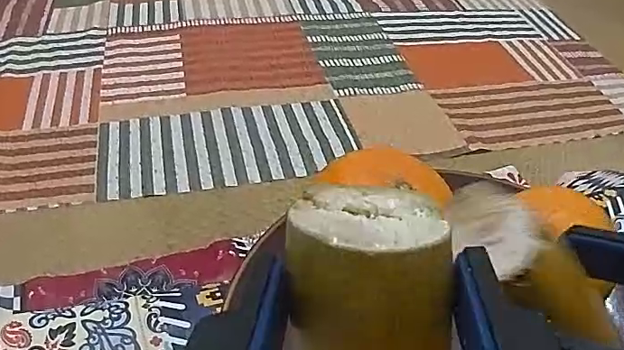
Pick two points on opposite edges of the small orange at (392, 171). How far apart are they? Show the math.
Physical size ≈ 4.8 cm
Endpoints: (333, 161), (445, 181)
Size in the image = √((445 - 333)² + (181 - 161)²) = 114 px
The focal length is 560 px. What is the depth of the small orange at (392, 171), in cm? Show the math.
Depth = focal length × physical size / size in the image = 560 × 4.8 / 114 = 23.6 cm
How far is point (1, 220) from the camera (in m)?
0.455
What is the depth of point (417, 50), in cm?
81.6
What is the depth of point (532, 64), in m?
0.842
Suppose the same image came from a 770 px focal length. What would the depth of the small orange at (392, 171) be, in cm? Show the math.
Depth = focal length × physical size / size in the image = 770 × 4.8 / 114 = 32.4 cm
